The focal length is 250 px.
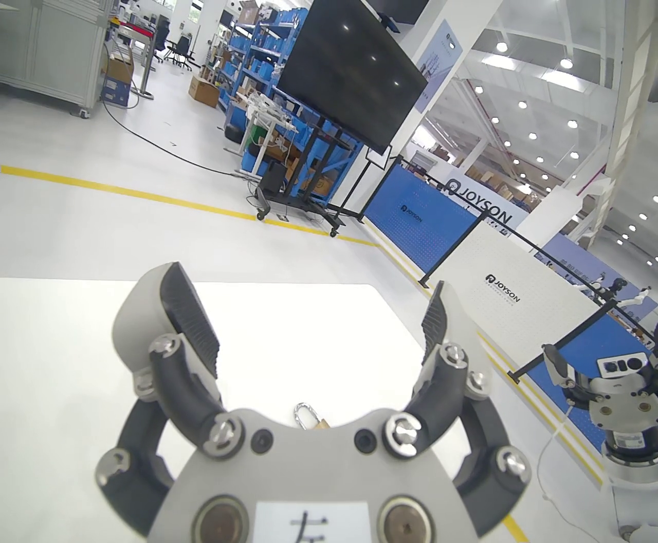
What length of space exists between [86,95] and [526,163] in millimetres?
9446

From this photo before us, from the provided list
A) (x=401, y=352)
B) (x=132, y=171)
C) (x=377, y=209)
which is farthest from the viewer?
(x=377, y=209)

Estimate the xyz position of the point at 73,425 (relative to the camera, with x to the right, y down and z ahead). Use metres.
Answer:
(-0.262, 0.163, 0.236)

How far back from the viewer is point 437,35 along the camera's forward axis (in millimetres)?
2503

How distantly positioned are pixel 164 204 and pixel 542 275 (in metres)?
3.469

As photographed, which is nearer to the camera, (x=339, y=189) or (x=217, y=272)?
(x=217, y=272)

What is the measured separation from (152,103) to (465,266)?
4764mm

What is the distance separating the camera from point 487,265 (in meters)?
2.727

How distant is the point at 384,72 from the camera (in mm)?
2069

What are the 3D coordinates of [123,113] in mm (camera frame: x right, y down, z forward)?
(-2190, -1761, 2568)

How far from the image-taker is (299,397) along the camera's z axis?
1.332 feet

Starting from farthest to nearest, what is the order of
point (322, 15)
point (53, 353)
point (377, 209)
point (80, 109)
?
point (377, 209) → point (80, 109) → point (322, 15) → point (53, 353)

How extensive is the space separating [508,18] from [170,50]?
24.972 feet

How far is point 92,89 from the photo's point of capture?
1978mm

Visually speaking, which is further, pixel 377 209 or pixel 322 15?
pixel 377 209

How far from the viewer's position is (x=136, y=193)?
5.541 feet

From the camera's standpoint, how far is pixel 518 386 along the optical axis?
96.82 inches

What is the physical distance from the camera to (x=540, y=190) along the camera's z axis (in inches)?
258.13

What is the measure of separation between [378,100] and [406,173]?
1.403 m

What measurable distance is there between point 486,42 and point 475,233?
5515 millimetres

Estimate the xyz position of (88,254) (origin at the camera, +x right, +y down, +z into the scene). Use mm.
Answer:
(-1150, -84, 1158)

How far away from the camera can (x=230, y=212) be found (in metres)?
2.165

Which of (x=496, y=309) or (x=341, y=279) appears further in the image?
(x=496, y=309)
